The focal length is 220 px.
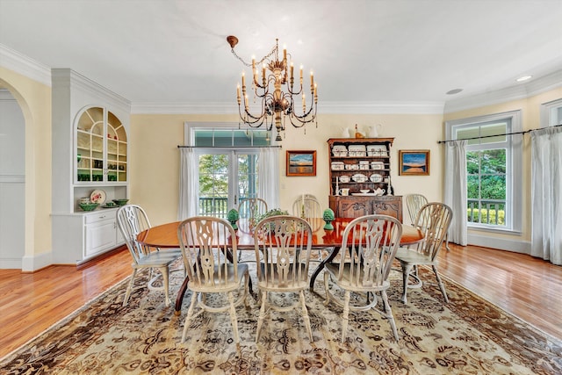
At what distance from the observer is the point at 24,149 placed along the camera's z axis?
3.05 m

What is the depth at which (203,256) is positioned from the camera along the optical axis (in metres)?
1.66

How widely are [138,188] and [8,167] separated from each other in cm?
168

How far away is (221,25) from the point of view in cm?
217

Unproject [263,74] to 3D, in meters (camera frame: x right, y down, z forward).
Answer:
(-0.15, -0.98, 1.89)

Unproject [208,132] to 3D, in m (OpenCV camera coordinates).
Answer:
(-1.50, -1.15, 4.54)

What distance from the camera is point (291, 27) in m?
2.19

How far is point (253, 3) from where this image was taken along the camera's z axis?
1890 millimetres

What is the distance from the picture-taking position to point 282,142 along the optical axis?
14.7 feet

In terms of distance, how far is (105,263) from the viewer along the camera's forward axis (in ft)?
10.9

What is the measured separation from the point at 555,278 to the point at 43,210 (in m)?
6.82

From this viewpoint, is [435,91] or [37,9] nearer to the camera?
[37,9]

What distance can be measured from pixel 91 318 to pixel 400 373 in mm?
2540

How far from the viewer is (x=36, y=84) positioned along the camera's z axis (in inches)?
118

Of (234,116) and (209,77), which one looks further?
(234,116)

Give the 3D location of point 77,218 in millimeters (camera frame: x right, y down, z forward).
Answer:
(-2934, 444, 3154)

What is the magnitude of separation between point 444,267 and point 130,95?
5.87 meters

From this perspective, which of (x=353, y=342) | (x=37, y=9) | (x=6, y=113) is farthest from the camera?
(x=6, y=113)

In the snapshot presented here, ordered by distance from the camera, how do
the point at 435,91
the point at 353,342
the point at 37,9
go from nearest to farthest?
the point at 353,342 → the point at 37,9 → the point at 435,91

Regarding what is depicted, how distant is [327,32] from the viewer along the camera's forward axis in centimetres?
228

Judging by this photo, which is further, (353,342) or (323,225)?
(323,225)

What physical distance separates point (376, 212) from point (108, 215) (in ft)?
15.1

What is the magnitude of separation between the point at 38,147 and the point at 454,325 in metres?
5.25
